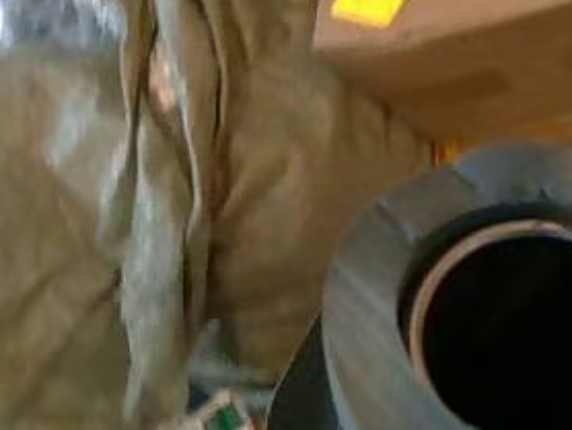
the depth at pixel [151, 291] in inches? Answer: 27.0
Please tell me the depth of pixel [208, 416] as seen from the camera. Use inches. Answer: 31.9
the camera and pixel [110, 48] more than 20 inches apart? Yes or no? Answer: Yes
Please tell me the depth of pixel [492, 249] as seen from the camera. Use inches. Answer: 2.5
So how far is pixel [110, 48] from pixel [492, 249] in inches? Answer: 28.6
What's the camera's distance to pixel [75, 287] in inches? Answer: 29.3
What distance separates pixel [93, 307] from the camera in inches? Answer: 29.5
